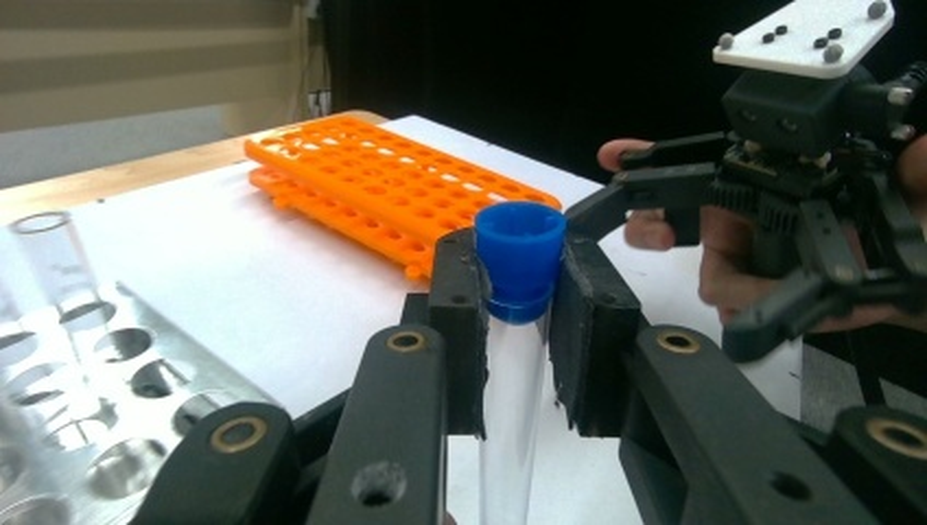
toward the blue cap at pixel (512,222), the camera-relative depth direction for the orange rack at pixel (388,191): closer
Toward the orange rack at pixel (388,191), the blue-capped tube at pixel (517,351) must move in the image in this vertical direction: up.
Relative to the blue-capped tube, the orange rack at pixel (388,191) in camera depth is farther.
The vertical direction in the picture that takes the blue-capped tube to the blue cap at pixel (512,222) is up.
